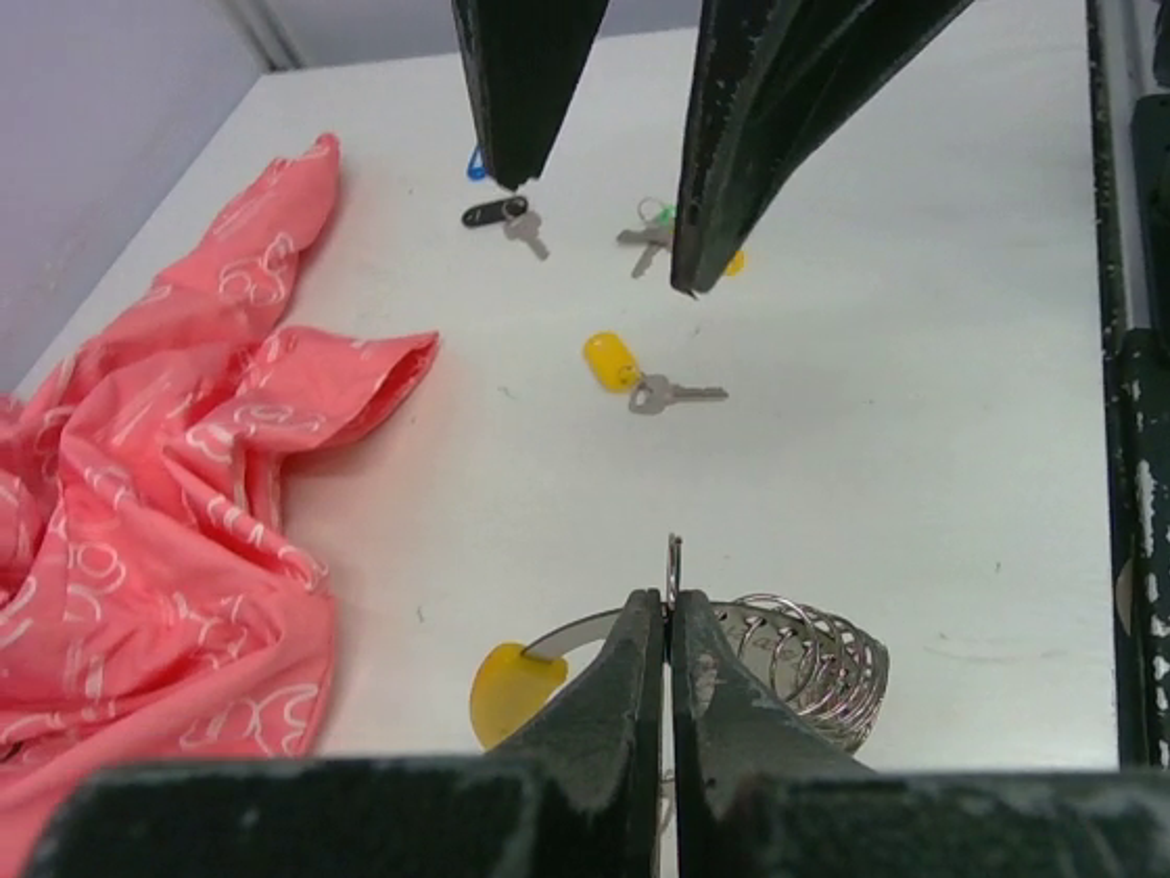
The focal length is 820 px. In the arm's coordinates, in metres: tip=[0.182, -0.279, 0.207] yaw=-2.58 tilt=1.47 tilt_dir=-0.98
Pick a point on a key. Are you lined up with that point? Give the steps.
Key: at (657, 391)
Going straight down, the gripper lands at: (803, 829)
Gap right in the picture ≈ -0.057 m
Gap up in the picture ≈ 0.224 m
Picture right, in the arm's axes = (cos(yaw), sin(yaw)) = (cos(-2.58), sin(-2.58)) = (-0.846, -0.533)
Picture up, in the arm's axes = (-sin(yaw), cos(yaw)) = (0.533, -0.846)
Move = gap right · picture right + gap up · picture up = -0.057 · (-0.846, -0.533) + 0.224 · (0.533, -0.846) = (0.168, -0.159) m
New position = tip + move = (0.182, -0.279) + (0.168, -0.159) = (0.350, -0.438) m
Length of the move = √(0.168² + (-0.159)²) = 0.231 m
Lined up (within 0.02 m)? 0.231 ≥ 0.02, so no
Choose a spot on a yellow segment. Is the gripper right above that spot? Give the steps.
Yellow segment: at (611, 360)
Going straight down, the gripper lands at: (803, 829)
Gap right in the picture ≈ -0.082 m
Gap up in the picture ≈ 0.249 m
Picture right, in the arm's axes = (cos(yaw), sin(yaw)) = (cos(-2.58), sin(-2.58)) = (-0.846, -0.533)
Picture up, in the arm's axes = (-sin(yaw), cos(yaw)) = (0.533, -0.846)
Move = gap right · picture right + gap up · picture up = -0.082 · (-0.846, -0.533) + 0.249 · (0.533, -0.846) = (0.202, -0.167) m
New position = tip + move = (0.182, -0.279) + (0.202, -0.167) = (0.384, -0.446) m
Length of the move = √(0.202² + (-0.167)²) = 0.262 m
Lined up (within 0.02 m)? 0.262 ≥ 0.02, so no
